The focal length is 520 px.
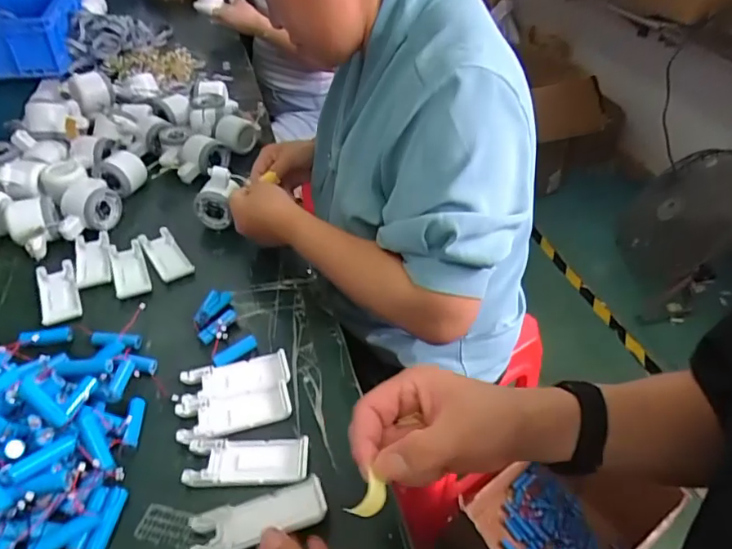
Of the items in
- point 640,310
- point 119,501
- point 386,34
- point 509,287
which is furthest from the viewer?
point 640,310

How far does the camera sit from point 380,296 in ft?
1.70

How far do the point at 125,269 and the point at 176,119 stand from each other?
0.43 m

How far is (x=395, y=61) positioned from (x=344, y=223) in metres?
0.19

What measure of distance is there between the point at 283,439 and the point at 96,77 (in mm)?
747

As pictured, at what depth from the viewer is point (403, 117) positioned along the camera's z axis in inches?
19.70

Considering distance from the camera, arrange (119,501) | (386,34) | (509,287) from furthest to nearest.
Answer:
(509,287) → (386,34) → (119,501)

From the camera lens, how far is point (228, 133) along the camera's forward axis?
2.859ft

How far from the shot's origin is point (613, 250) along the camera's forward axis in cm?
198.3

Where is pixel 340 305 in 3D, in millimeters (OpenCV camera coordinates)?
(-37, 45, 736)

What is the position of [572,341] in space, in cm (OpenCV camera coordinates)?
(77.3, 25.0, 193.1)

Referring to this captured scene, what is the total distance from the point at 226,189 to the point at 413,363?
0.35 meters

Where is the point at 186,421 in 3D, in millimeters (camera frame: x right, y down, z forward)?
(-171, 140, 490)

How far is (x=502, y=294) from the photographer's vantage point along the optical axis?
70.9 cm

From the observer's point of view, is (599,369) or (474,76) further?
(599,369)

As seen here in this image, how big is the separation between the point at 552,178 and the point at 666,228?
0.67 m

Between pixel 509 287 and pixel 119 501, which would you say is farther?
pixel 509 287

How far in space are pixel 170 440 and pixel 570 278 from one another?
1780 millimetres

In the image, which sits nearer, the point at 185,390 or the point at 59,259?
the point at 185,390

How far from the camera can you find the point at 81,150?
0.81 meters

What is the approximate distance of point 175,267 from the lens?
2.180 ft

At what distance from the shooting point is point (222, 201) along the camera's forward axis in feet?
2.30

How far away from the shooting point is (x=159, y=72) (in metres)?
1.20
